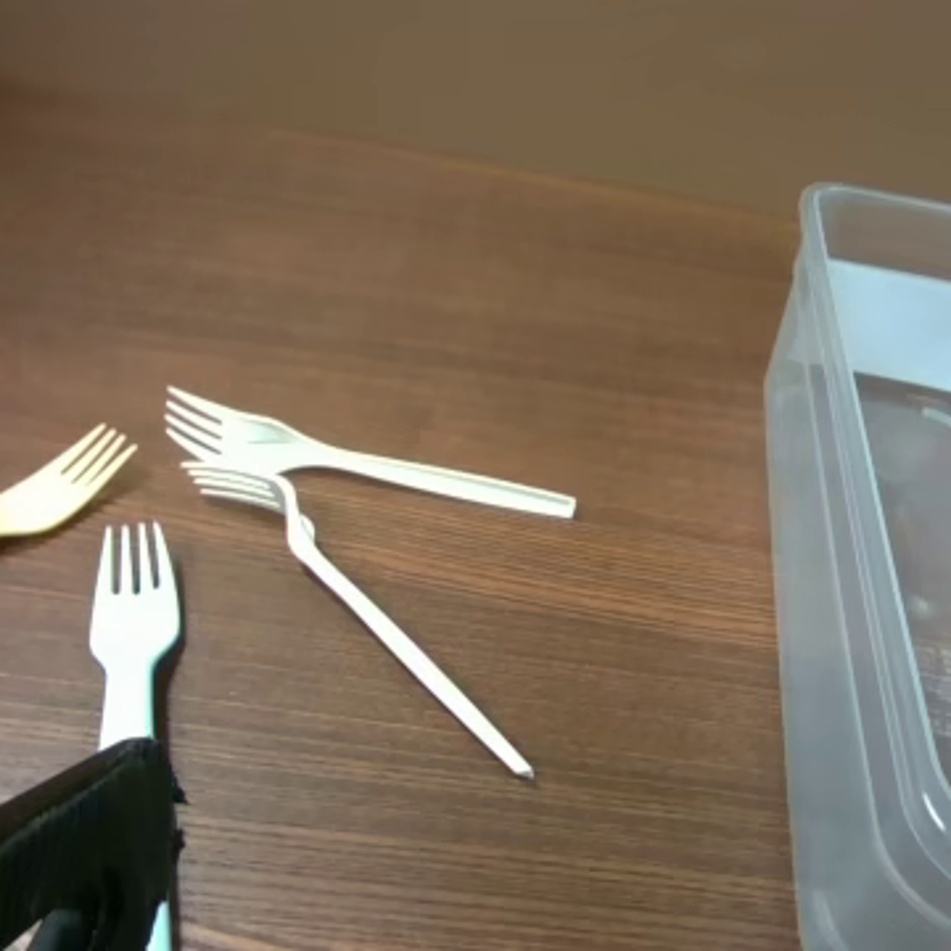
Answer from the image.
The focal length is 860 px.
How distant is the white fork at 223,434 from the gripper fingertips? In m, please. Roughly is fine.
Roughly 0.30 m
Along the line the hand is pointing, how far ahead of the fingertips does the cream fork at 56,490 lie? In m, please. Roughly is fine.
Roughly 0.20 m
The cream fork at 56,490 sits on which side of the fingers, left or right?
Left
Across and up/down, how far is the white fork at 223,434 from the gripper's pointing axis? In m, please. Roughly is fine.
Left: 0.15 m; down: 0.06 m
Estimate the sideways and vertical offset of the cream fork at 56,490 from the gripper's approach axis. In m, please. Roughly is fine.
Left: 0.19 m; down: 0.07 m
